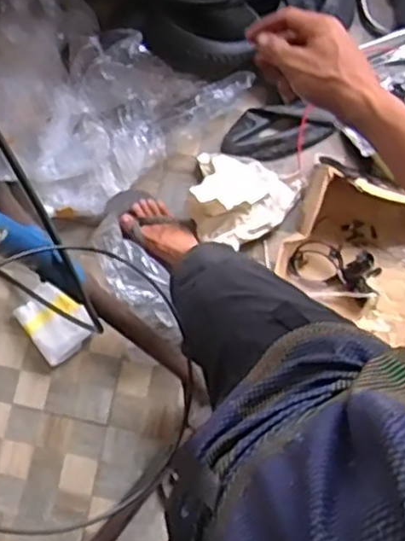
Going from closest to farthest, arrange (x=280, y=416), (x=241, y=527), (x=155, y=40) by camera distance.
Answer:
1. (x=241, y=527)
2. (x=280, y=416)
3. (x=155, y=40)

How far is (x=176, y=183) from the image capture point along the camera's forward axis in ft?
4.82

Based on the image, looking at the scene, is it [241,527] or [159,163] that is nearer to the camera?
[241,527]

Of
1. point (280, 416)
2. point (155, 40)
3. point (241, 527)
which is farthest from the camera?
point (155, 40)

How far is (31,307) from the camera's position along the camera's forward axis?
54.77 inches

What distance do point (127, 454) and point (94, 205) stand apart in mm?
508

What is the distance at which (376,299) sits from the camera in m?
1.45

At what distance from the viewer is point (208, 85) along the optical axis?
1.44 meters

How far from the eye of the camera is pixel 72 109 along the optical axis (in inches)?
55.07

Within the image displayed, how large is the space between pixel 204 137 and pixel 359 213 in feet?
1.23

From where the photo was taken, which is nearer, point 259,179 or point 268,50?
point 268,50

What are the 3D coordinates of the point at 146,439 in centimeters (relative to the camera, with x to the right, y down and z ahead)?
(-11.5, 33.4, 140.8)

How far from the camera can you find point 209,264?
855mm

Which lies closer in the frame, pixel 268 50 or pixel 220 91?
pixel 268 50

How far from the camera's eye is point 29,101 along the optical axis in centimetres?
139.2

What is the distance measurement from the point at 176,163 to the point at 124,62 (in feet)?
0.84

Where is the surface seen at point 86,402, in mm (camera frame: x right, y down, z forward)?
(-239, 265, 1417)

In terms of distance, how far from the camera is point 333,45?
0.57 m

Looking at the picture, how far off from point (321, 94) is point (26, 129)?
0.96m

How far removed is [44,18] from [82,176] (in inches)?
13.80

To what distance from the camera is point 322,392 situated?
22.22 inches

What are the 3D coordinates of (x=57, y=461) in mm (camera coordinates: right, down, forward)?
(-293, 377, 1405)

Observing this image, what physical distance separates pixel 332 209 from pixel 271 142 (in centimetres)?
19.8
